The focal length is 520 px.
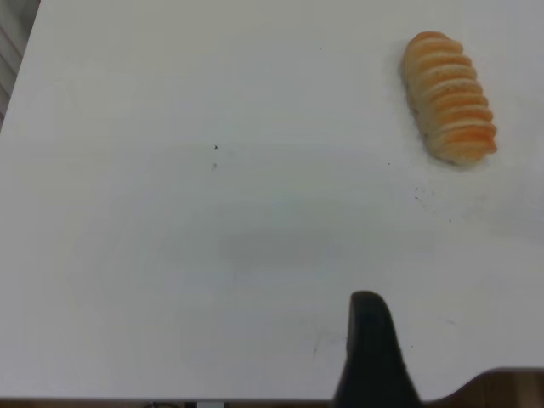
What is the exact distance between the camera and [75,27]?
1.851 ft

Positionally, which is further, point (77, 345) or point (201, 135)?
point (201, 135)

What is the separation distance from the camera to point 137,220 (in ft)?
1.45

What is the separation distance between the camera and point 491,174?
1.488 ft

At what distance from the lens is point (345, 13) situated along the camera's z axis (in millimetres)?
558

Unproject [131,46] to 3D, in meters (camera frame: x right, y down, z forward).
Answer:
(-0.153, -0.171, 0.547)

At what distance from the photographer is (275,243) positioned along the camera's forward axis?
425 mm

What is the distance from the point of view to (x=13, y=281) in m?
0.42

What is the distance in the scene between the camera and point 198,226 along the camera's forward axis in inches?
17.15

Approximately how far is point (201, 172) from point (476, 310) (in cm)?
25.3

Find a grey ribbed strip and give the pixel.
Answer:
(13, 34)

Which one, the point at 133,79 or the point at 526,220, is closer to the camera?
the point at 526,220

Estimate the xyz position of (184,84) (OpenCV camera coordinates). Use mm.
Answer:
(-92, -125, 517)

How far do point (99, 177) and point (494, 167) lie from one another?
1.141ft

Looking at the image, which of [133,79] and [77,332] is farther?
[133,79]

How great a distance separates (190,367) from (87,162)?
21.6 centimetres

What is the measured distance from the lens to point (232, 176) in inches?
18.13

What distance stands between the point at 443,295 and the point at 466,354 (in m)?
0.04
